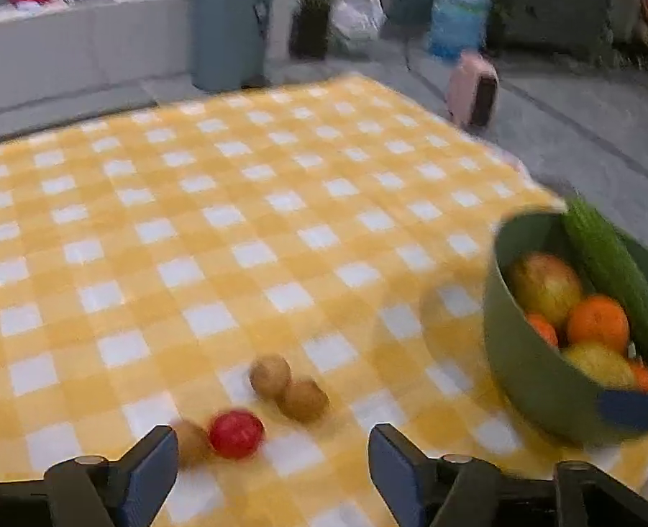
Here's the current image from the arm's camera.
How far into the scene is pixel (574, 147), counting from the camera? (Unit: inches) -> Around 75.4 inches.
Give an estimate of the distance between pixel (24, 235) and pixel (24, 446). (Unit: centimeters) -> Around 20.9 centimeters.
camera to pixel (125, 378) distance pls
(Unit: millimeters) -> Around 313 millimeters.
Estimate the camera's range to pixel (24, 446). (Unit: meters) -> Around 0.260 meters.
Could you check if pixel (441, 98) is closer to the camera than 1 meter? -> Nope.
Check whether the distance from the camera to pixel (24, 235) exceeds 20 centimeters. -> Yep.
